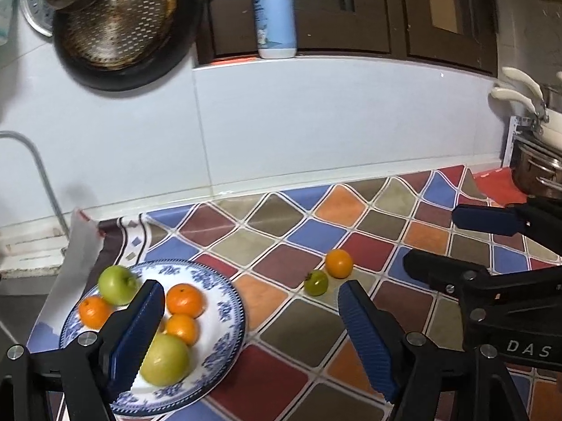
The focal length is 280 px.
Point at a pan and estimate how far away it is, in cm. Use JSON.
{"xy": [119, 26], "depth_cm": 26.5}
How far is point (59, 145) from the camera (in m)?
0.365
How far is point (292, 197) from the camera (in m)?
0.431
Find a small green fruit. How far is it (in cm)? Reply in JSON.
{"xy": [316, 282], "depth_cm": 28.6}
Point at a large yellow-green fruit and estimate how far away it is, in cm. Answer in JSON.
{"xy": [166, 357], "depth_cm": 19.8}
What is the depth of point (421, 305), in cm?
25.4
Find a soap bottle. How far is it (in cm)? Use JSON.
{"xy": [275, 9], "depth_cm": 32.4}
